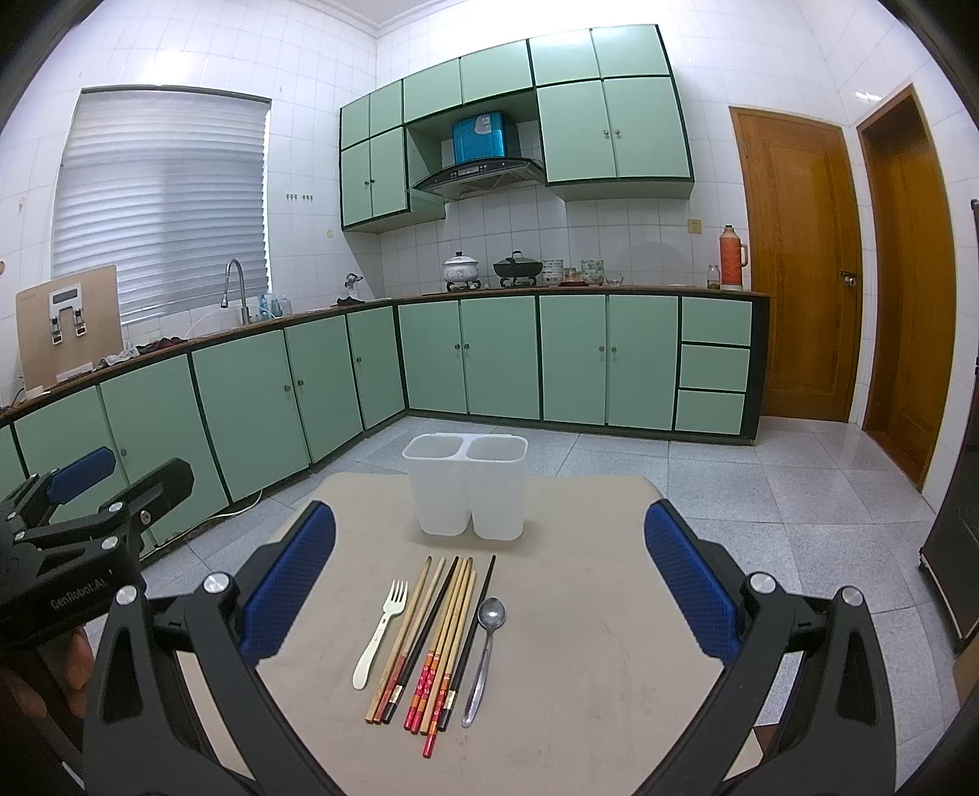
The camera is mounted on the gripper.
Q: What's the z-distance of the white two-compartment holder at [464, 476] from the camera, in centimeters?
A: About 44.6 cm from the camera.
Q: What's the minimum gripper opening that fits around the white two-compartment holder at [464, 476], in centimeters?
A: I'd put it at 14.3 cm.
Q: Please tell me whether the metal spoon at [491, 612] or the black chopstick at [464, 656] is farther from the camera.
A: The metal spoon sits farther back.
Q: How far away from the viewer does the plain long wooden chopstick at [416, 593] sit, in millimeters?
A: 378 mm.
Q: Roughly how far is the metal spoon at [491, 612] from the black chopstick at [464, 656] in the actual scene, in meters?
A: I get 0.064 m.
